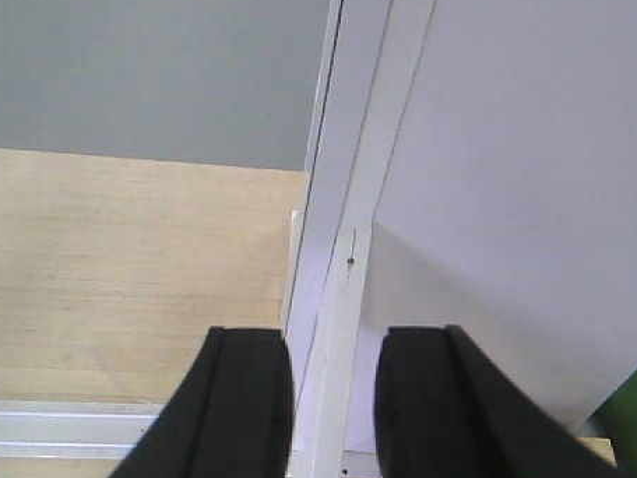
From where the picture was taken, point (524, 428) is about 8.3 cm away.
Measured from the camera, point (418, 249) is 66.4 cm away.
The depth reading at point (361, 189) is 59.1 cm.
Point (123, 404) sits 107.0 cm from the camera.
